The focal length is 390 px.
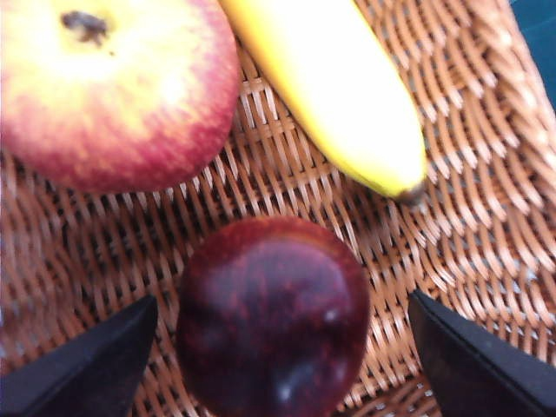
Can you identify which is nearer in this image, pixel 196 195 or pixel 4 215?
pixel 4 215

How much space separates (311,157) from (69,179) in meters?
0.094

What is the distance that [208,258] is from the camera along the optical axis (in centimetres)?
11.2

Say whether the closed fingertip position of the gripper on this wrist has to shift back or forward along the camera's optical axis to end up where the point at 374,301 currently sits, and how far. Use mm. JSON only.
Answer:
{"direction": "forward", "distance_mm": 45}

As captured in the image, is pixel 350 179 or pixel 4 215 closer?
pixel 4 215

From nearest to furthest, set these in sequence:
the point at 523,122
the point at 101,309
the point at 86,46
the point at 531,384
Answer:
1. the point at 531,384
2. the point at 86,46
3. the point at 523,122
4. the point at 101,309

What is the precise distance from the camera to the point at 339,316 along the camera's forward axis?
10.4 cm

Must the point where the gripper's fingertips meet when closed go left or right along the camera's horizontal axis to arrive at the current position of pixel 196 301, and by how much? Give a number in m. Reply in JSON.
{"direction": "left", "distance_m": 0.026}

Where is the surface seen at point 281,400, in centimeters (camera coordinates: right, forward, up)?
(-0.1, 10.2, -4.9)

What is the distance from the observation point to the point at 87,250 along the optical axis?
0.153m

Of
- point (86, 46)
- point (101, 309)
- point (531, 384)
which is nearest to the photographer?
point (531, 384)

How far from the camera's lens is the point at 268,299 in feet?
0.335

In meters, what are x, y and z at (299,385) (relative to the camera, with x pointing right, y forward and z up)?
(0.004, 0.103, -0.046)

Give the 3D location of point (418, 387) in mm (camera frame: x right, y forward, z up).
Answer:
(54, 159, -72)

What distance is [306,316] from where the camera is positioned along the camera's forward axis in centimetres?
10.2

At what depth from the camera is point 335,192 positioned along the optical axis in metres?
0.169

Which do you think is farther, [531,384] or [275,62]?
[275,62]

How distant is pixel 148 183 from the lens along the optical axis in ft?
0.364

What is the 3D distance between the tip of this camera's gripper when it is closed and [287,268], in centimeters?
2.4

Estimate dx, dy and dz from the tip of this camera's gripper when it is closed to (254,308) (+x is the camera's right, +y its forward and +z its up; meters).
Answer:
(-0.009, -0.021, 0.004)

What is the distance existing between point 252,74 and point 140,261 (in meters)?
0.088

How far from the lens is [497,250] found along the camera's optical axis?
140 millimetres

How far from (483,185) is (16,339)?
15.8 centimetres

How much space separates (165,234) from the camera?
6.28 inches

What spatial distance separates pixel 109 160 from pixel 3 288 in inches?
2.27

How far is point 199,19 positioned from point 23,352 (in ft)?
0.360

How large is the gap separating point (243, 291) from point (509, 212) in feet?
0.305
